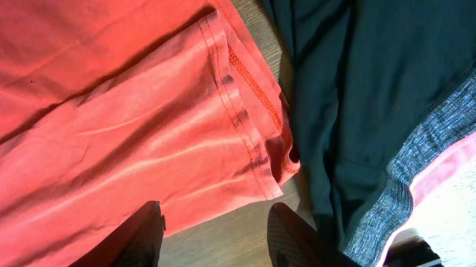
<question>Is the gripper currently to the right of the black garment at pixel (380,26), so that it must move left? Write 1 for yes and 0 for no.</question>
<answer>0</answer>
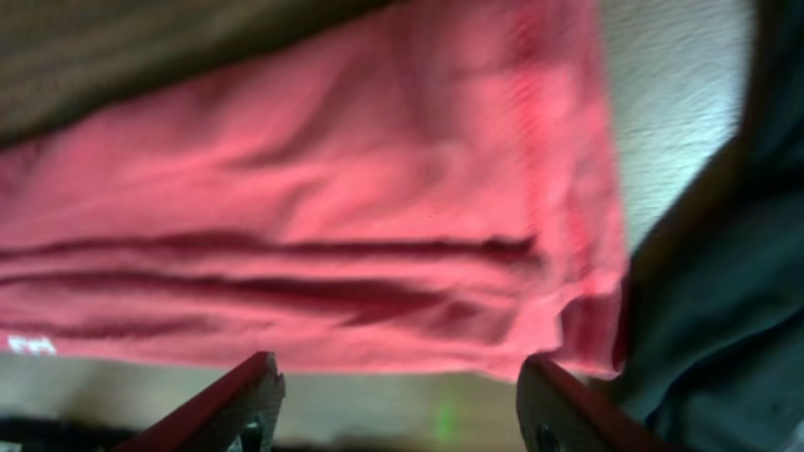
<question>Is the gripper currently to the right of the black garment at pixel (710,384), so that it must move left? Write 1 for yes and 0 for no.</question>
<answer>0</answer>
